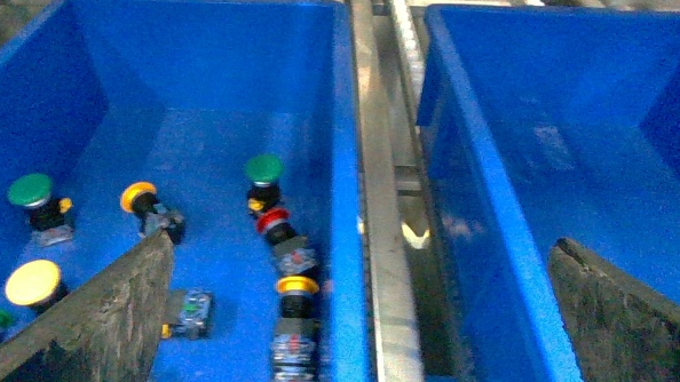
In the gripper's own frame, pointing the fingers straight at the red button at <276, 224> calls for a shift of 46 mm to the left and 231 mm down.
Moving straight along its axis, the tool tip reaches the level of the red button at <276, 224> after 286 mm.
